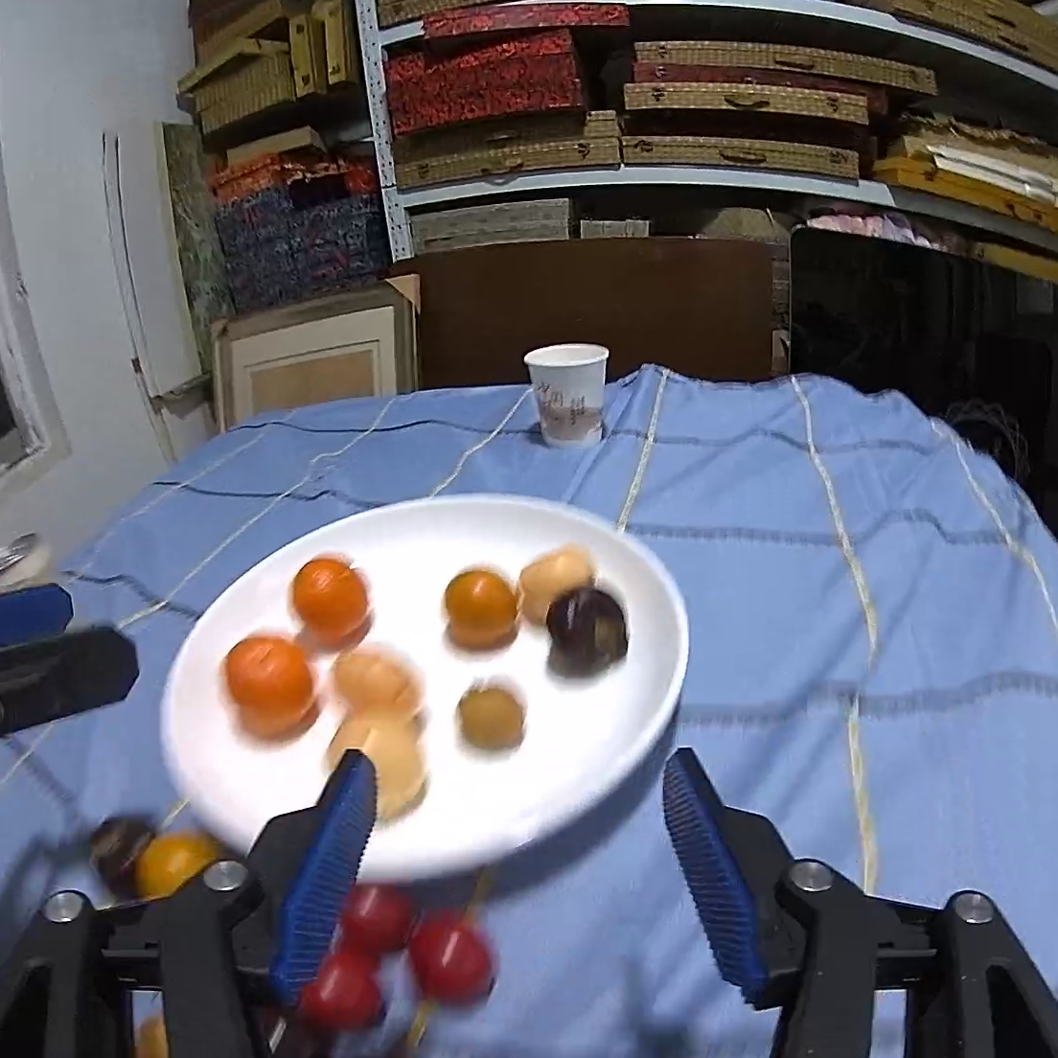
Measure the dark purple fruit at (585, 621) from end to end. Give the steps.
Real span: about 4.2 cm
Endpoints: (583, 587), (590, 676)
Span in pixels = sqrt((590 - 583)^2 + (676 - 587)^2) = 89 px
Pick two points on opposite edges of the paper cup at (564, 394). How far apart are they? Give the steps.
Real span: about 5.8 cm
Endpoints: (536, 394), (603, 394)
Span in pixels = 603 - 536 = 67 px
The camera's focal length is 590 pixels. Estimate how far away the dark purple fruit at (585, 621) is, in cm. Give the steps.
Depth = focal length * real span / span in pixels = 590 * 4.2 / 89 = 27.8 cm
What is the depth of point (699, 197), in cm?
106.5
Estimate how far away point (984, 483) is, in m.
0.381
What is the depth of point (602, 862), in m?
0.209
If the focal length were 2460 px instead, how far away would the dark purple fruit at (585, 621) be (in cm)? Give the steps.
Depth = focal length * real span / span in pixels = 2460 * 4.2 / 89 = 116.1 cm
